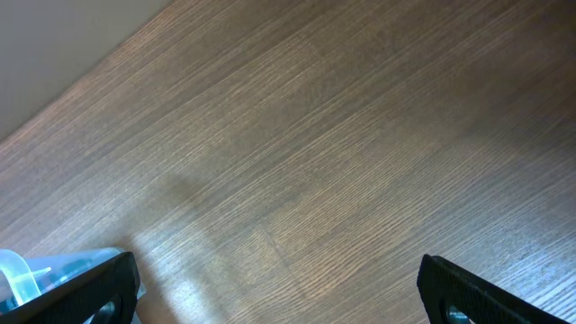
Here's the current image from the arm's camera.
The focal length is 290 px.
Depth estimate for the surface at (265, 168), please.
33.2 centimeters
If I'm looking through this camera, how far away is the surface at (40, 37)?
29.8 centimeters
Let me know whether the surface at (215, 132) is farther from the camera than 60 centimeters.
No
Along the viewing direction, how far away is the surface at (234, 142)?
34.0 centimeters
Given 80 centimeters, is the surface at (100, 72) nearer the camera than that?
Yes
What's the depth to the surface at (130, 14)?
34.4 centimeters
